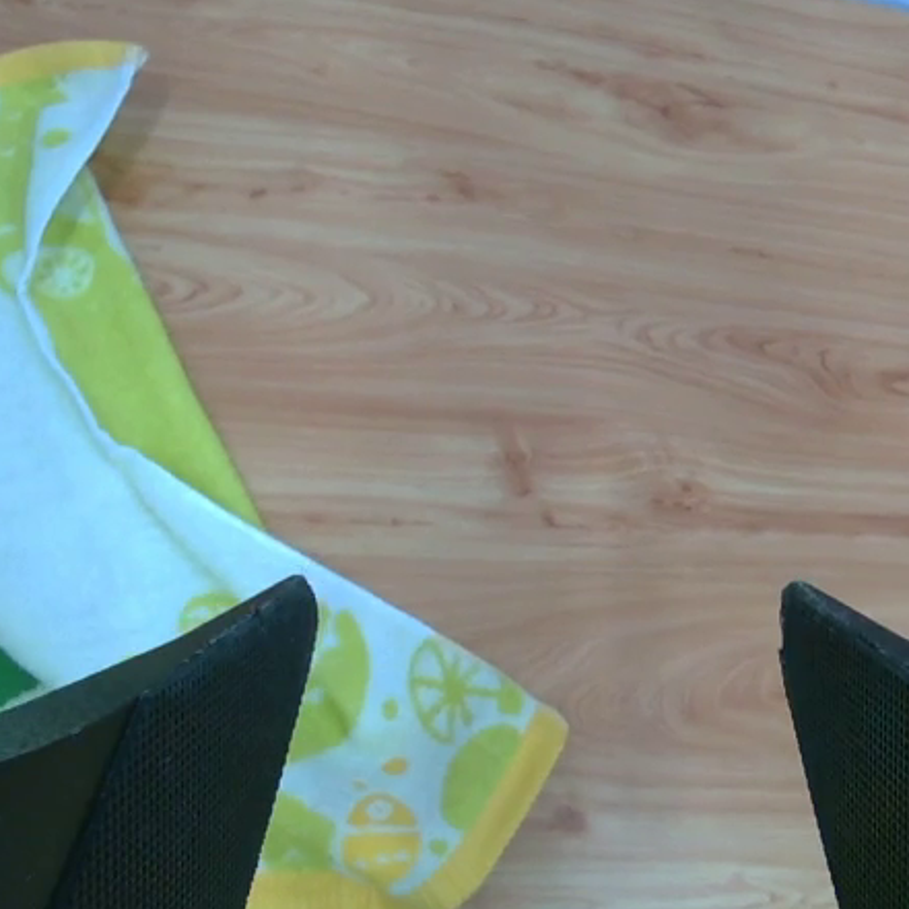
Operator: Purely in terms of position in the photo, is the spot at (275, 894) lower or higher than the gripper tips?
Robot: lower
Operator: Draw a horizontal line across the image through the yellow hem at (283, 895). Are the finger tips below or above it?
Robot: above
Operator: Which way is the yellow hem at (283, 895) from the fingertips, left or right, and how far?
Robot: left by 10.3 cm
